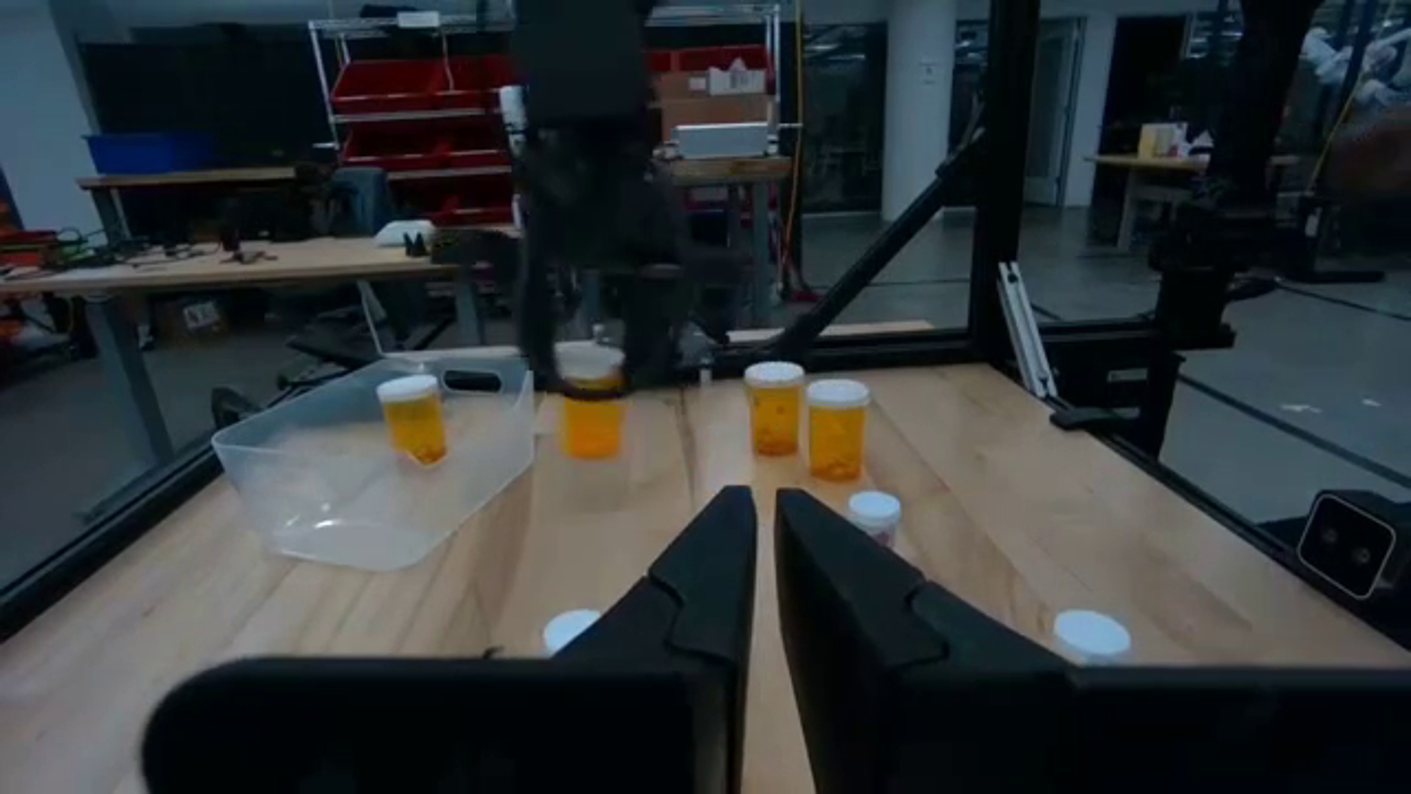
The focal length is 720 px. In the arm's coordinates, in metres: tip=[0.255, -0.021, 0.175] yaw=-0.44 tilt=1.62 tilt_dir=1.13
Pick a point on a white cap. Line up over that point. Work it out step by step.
White cap: pixel (1094, 638)
Where the gripper would land: below the picture
Offset right in the picture ≈ 0.133 m
Offset up in the picture ≈ 0.135 m
Picture right, in the arm's axes = (cos(yaw), sin(yaw)) = (cos(-0.44), sin(-0.44)) = (0.905, -0.426)
Picture up, in the arm's axes = (-sin(yaw), cos(yaw)) = (0.426, 0.905)
Move = offset right × picture right + offset up × picture up = 0.133 × (0.905, -0.426) + 0.135 × (0.426, 0.905) = (0.178, 0.066) m
New position = tip + move = (0.255, -0.021) + (0.178, 0.066) = (0.433, 0.045) m
Distance to move = √(0.178² + 0.066²) = 0.190 m
Lined up before the move (within 0.02 m)? 0.190 ≥ 0.02, so no
